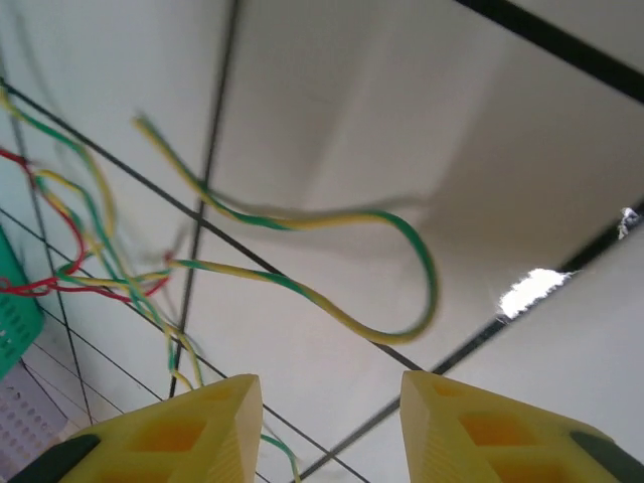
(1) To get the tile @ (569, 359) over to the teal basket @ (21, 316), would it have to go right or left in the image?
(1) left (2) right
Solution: 1
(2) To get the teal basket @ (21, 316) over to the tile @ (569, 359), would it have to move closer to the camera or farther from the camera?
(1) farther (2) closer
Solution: 2
